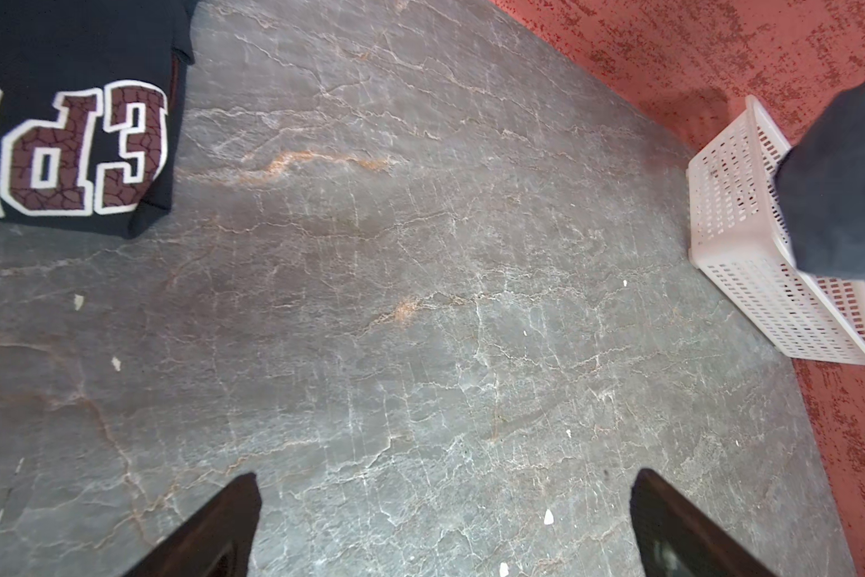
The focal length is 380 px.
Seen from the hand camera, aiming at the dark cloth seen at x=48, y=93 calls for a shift up.
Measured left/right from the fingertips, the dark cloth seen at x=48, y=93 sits 15.8cm left.
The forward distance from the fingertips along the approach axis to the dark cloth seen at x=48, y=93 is 10.7cm.
